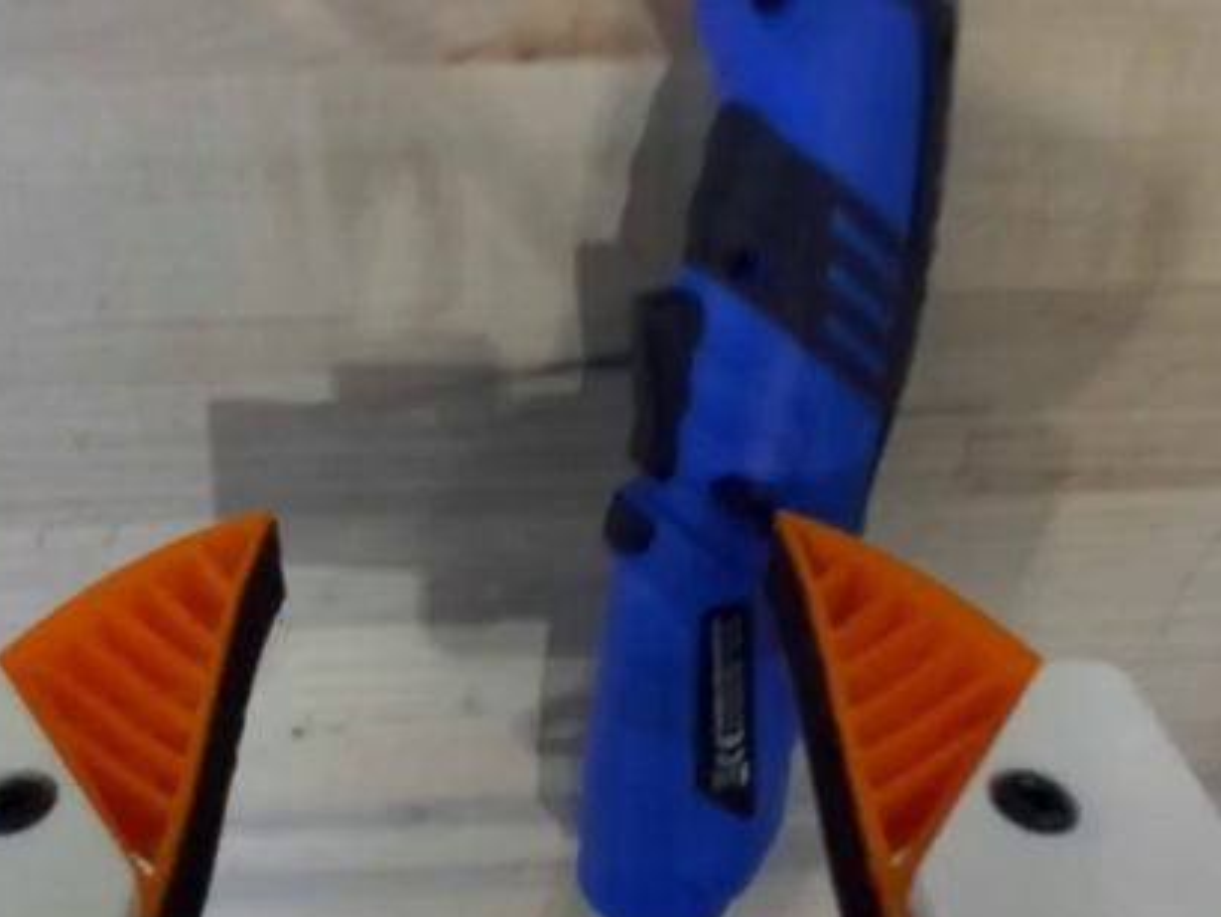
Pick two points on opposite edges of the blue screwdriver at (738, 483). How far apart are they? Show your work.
Physical size ~ 4.3 cm
Edge pixels: (636, 465), (865, 507)
Size in the image = sqrt((865 - 636)**2 + (507 - 465)**2) = 233 px
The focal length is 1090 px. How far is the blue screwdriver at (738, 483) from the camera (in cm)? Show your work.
Depth = focal length * physical size / size in the image = 1090 * 4.3 / 233 = 20.1 cm
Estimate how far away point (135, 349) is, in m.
0.23
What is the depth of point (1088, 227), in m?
0.22
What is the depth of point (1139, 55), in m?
0.20
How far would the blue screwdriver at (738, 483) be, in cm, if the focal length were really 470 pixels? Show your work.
Depth = focal length * physical size / size in the image = 470 * 4.3 / 233 = 8.7 cm
